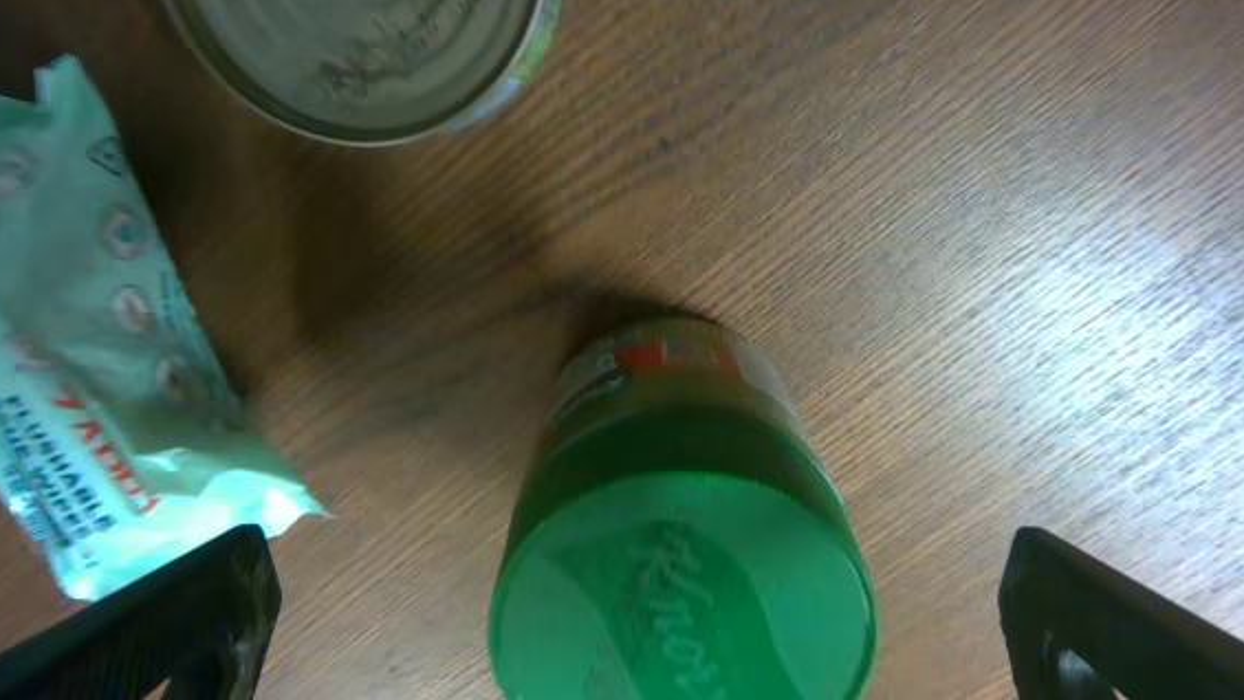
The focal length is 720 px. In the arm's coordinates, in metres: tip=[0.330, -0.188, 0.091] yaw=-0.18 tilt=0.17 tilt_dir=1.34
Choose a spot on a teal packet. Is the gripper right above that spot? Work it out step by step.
Teal packet: pixel (128, 461)
Going straight down, the gripper lands at: (641, 496)
Offset right in the picture ≈ -0.106 m
Offset up in the picture ≈ -0.011 m (measured in the arm's xy plane; from this camera angle, the point appears above the landing spot)
Picture right, in the arm's axes = (cos(yaw), sin(yaw)) = (cos(-0.18), sin(-0.18)) = (0.984, -0.179)
Picture up, in the arm's axes = (-sin(yaw), cos(yaw)) = (0.179, 0.984)
Move = offset right · picture right + offset up · picture up = -0.106 · (0.984, -0.179) + (-0.011) · (0.179, 0.984) = (-0.106, 0.008) m
New position = tip + move = (0.330, -0.188) + (-0.106, 0.008) = (0.224, -0.180) m
Length of the move = √((-0.106)² + 0.008²) = 0.106 m
Lined up (within 0.02 m)? 0.106 ≥ 0.02, so no
